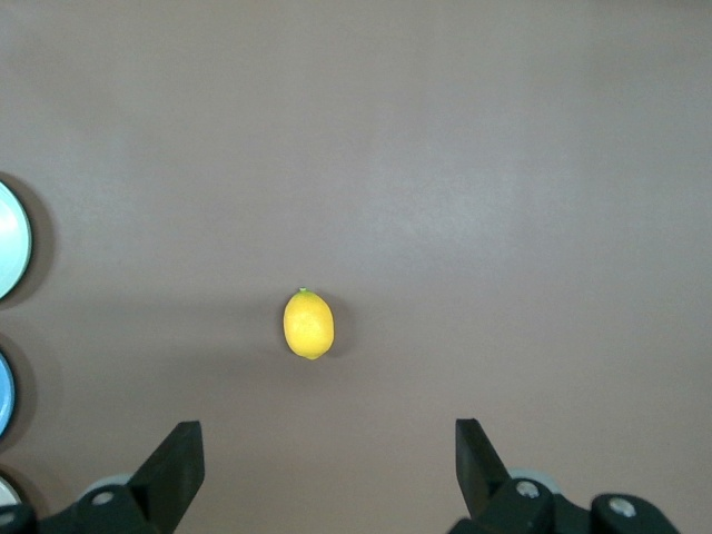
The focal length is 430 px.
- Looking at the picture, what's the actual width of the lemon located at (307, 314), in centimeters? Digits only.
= 6.3
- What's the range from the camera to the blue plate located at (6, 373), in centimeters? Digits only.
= 58.8
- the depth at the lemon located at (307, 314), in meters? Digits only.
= 0.542
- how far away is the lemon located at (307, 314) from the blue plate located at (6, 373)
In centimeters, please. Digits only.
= 43.3
